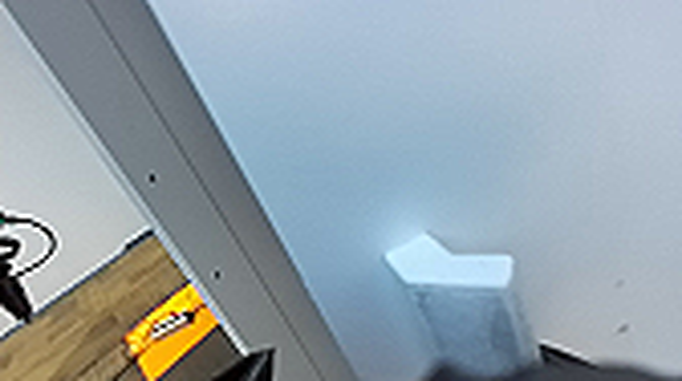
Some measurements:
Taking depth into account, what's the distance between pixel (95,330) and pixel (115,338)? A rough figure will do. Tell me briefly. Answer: The distance separating pixel (95,330) and pixel (115,338) is roughly 0.3 m.
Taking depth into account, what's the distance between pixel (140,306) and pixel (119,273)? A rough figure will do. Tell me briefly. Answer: The distance separating pixel (140,306) and pixel (119,273) is roughly 0.7 m.
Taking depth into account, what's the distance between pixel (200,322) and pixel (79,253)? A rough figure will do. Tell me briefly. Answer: The distance separating pixel (200,322) and pixel (79,253) is roughly 0.8 m.
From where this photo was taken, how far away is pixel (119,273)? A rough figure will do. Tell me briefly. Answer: The z-distance from the camera to pixel (119,273) is 2.9 m.
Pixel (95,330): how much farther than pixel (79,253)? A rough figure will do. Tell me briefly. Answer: In this image, pixel (95,330) is behind pixel (79,253) by roughly 0.3 m.
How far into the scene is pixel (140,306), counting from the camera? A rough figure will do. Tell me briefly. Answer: Looking through the camera, pixel (140,306) is about 2.3 m away.
